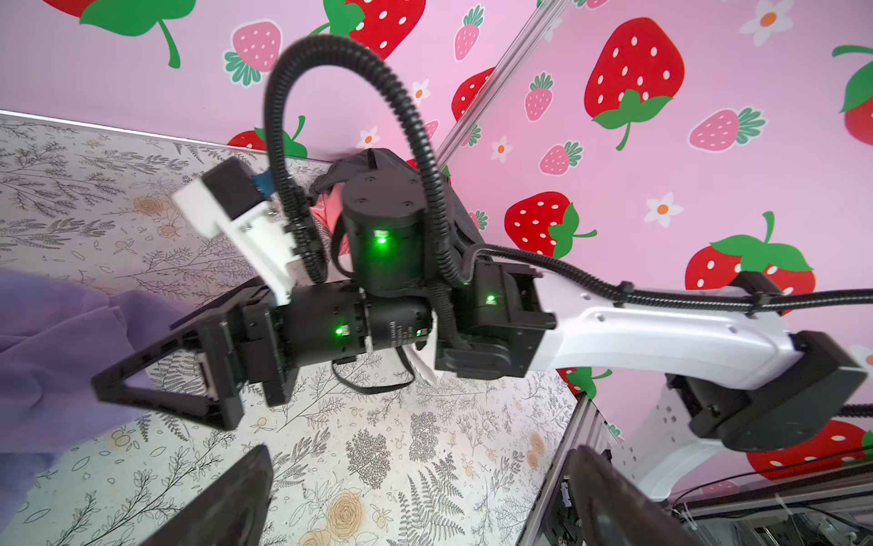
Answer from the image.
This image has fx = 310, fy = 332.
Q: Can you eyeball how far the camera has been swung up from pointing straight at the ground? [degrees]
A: 57 deg
